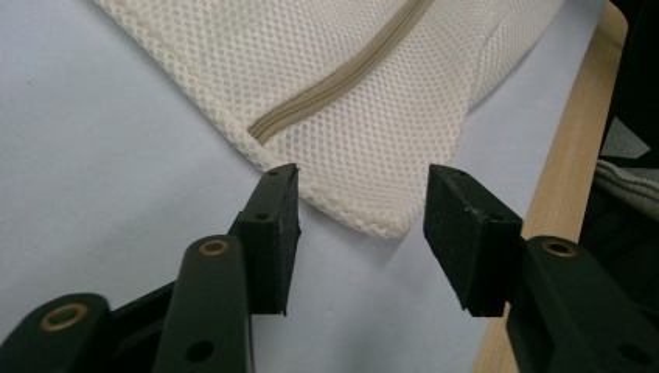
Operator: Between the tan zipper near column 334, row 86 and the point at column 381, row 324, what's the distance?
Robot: About 11.2 centimetres.
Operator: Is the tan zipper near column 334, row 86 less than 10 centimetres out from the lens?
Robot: No.
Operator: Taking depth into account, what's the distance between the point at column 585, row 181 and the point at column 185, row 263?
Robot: That's roughly 28.6 centimetres.
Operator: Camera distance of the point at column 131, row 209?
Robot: Its depth is about 12.6 centimetres.
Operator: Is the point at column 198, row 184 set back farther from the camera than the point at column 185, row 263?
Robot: Yes.
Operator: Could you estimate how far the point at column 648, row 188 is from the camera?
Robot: The depth is 24.9 centimetres.
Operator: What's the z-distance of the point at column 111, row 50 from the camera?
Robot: About 14.1 centimetres.
